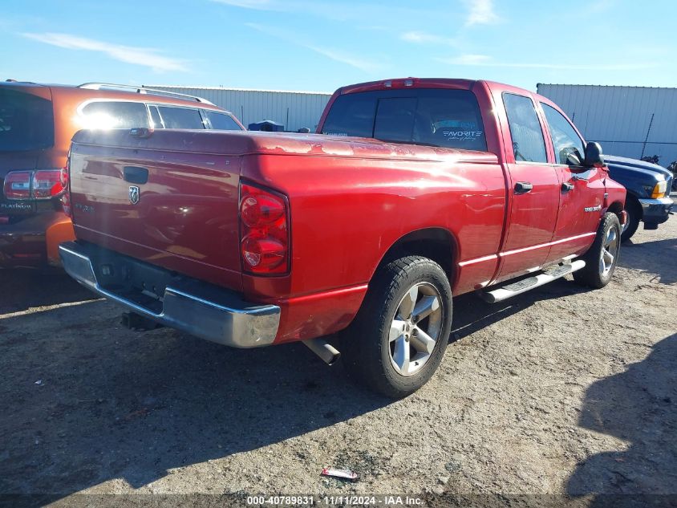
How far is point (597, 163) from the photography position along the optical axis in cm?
461

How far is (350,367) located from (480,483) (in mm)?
938

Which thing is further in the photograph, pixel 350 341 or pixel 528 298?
pixel 528 298

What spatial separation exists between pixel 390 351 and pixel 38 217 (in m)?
3.12

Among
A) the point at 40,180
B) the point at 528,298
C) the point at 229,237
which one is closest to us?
the point at 229,237

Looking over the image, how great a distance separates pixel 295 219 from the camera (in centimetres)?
221

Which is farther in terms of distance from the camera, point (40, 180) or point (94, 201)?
point (40, 180)

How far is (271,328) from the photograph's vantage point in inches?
90.3

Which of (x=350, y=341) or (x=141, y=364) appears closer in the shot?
(x=350, y=341)

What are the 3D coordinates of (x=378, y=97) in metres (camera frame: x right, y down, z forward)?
(0.34, -1.34, 4.26)

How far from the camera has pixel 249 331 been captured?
2225mm

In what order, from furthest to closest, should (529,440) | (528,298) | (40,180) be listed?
(528,298), (40,180), (529,440)

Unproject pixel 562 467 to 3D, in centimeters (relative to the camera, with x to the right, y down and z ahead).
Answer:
(112, 106, 249)

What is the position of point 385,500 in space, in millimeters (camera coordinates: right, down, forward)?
(207, 1088, 2201)

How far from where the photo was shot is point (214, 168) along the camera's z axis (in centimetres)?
230

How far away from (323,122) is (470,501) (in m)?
3.49

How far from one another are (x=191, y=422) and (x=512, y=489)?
1681 millimetres

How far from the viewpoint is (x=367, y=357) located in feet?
9.14

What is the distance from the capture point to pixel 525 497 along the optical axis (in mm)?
2267

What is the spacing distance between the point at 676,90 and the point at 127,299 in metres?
25.7

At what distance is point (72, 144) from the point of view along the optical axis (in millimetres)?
3279

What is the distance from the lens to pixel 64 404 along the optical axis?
2853mm

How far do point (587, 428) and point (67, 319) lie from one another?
3.88 metres
